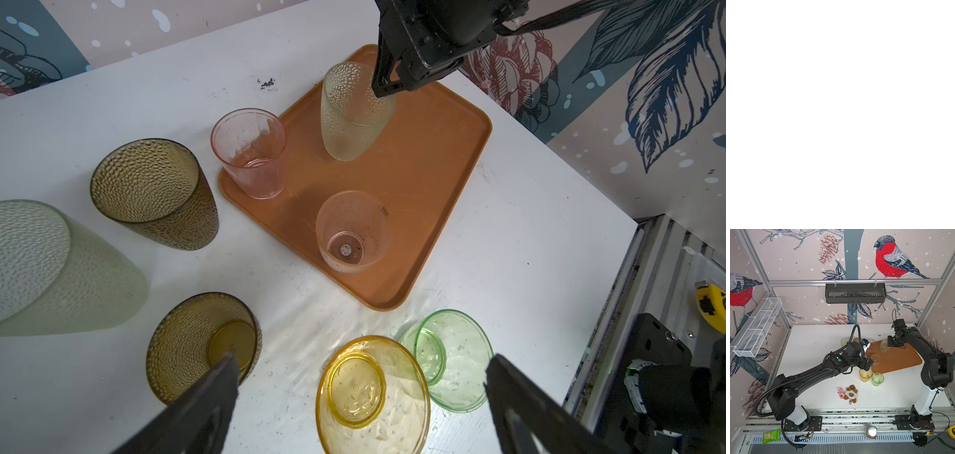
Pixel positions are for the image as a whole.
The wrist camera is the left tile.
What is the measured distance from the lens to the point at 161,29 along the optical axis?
391 mm

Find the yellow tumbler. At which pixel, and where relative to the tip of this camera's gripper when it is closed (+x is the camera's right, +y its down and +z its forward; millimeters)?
(369, 393), offset (9, 113, 167)

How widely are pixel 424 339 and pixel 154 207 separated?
0.319 metres

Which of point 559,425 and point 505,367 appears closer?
point 559,425

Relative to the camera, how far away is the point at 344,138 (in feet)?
0.913

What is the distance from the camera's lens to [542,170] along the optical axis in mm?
437

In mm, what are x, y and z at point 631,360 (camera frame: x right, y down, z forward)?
(337, 163, 318)

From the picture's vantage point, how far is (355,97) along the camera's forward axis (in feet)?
0.955

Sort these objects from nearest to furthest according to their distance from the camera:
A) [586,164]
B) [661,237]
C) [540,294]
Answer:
[540,294], [661,237], [586,164]

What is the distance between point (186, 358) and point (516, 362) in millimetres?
346

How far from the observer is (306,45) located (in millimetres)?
453

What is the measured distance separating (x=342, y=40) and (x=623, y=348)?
621 millimetres

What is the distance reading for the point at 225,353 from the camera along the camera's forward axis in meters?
0.249

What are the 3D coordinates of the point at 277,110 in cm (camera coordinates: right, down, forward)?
(-12.7, -15.6, 38.5)

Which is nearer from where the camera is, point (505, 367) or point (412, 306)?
point (505, 367)

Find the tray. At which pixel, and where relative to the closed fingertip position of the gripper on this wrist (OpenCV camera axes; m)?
[431,166], offset (0.108, -0.131, 0.297)

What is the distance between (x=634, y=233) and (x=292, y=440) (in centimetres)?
59.4

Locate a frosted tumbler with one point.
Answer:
[350, 114]

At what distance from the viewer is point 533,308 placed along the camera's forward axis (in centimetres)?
33.3

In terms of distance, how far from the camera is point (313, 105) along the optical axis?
396 mm

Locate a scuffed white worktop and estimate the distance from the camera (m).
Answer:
(530,243), 0.373 m
